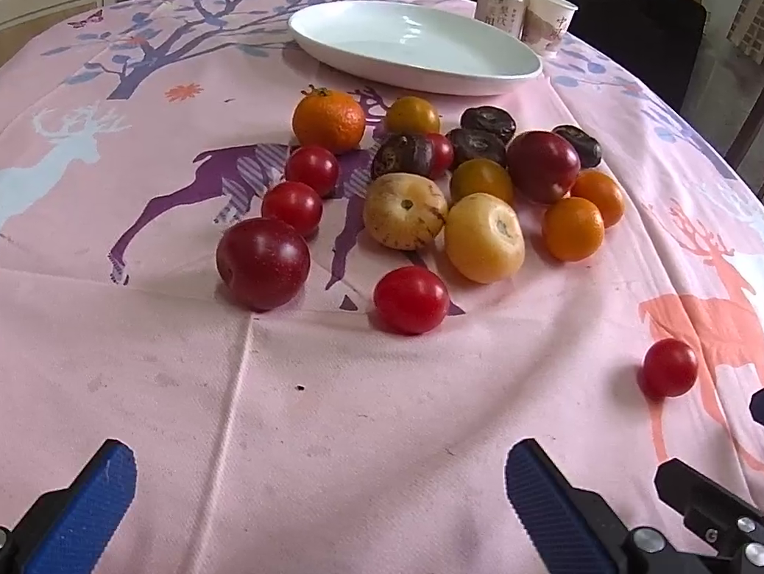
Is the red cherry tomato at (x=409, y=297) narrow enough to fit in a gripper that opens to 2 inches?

yep

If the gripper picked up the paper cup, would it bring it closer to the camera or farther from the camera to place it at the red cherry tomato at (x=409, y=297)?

closer

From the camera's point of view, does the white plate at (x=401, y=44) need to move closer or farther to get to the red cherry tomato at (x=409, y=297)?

closer

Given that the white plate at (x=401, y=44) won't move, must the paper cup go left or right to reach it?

left

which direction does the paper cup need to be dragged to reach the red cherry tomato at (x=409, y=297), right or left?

left

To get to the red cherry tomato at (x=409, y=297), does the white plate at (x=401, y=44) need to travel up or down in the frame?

down

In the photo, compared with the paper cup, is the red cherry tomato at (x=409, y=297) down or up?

down

